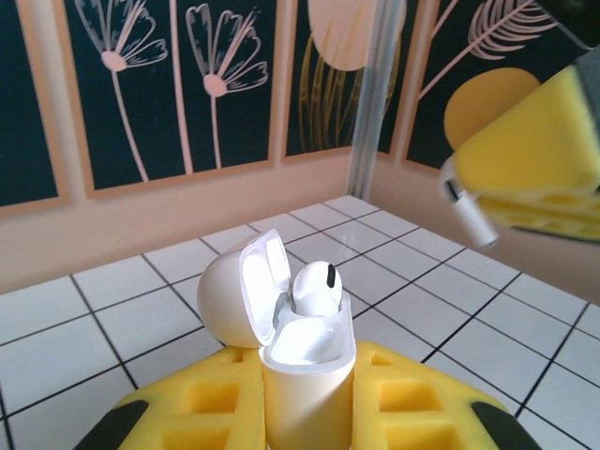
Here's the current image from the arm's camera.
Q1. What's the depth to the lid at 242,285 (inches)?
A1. 2.9 in.

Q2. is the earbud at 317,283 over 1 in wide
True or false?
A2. False.

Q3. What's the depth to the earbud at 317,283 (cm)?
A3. 10.7 cm.

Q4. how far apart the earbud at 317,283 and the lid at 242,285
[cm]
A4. 3.7 cm.

